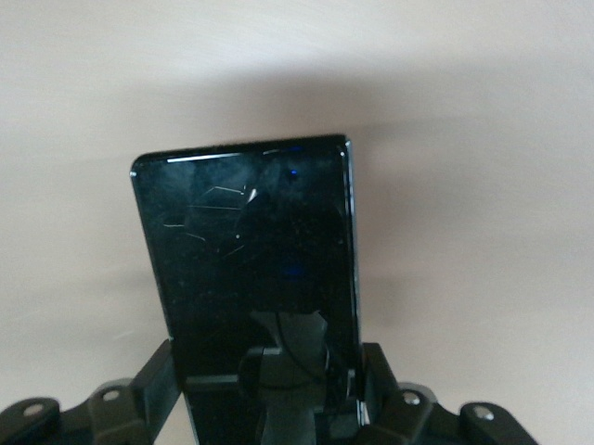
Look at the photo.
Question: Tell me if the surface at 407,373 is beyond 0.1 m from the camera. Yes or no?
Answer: yes

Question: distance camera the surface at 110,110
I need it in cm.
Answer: 16.1

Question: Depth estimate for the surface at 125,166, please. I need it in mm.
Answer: 171

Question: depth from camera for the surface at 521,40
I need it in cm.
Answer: 14.5

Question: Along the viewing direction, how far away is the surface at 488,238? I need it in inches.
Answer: 7.1

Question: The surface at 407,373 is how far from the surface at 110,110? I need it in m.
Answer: 0.212

